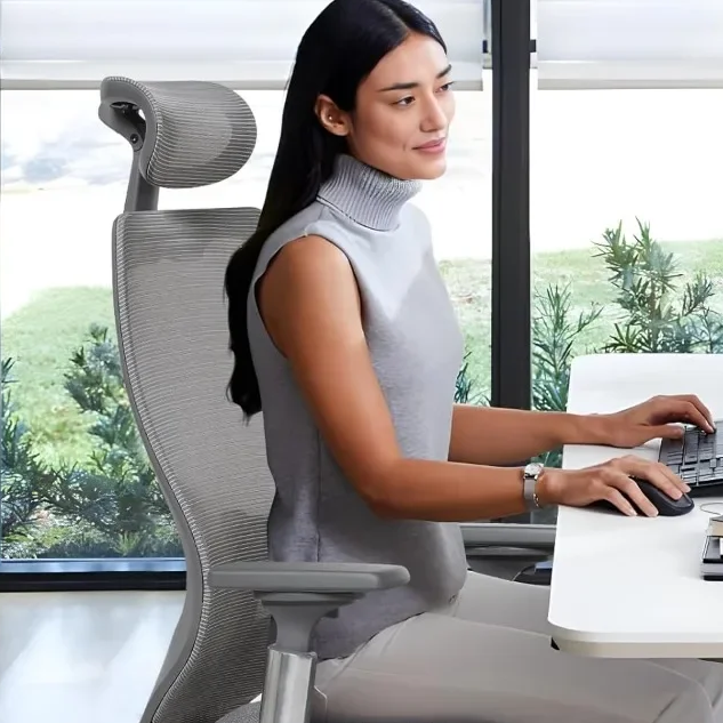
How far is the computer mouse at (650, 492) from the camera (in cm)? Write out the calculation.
Endpoints: (591, 504), (690, 511)
Real size ≈ 10.7 cm
Apparent size = sqrt((690 - 591)^2 + (511 - 504)^2) = 99 px
Focal length ≈ 3300 px
Distance from the camera = focal length * real size / apparent size = 3300 * 10.7 / 99 = 356.7 cm
